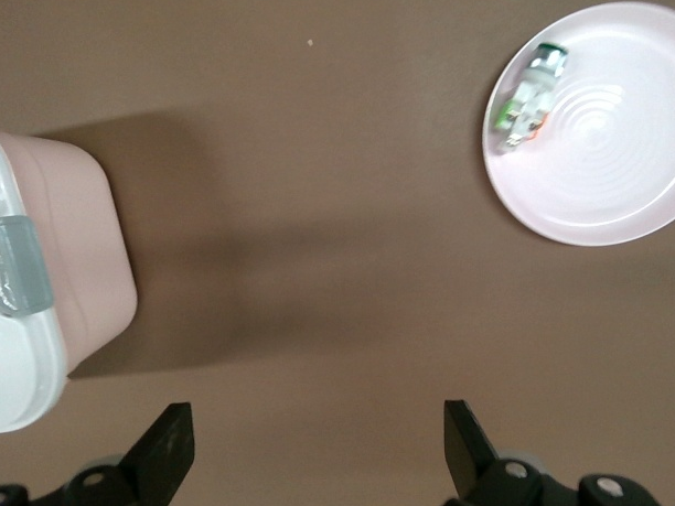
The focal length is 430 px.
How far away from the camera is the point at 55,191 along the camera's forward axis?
1.096ft

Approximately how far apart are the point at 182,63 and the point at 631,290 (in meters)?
0.451

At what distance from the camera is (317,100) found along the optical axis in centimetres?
37.8

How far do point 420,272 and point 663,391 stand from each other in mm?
248

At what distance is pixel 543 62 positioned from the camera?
12.52 inches

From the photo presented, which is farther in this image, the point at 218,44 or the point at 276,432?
the point at 276,432

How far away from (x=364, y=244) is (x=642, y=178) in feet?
0.790

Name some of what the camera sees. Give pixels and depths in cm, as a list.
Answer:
- box [46,308]: 29.1 cm
- pink plate [608,152]: 34.9 cm

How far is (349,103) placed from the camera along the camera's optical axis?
0.375 m

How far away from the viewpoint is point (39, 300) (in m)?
0.288

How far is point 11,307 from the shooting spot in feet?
0.923

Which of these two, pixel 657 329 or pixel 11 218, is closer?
pixel 11 218

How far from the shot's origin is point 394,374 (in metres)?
0.418

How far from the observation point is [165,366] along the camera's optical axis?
45.7 centimetres

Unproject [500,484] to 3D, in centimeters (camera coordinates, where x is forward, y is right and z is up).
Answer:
(9.8, 3.8, -5.4)

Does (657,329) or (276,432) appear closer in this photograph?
(657,329)

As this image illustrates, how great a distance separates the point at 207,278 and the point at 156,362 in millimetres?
116

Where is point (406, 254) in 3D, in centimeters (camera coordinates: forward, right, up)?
(39.3, 6.4, -0.1)
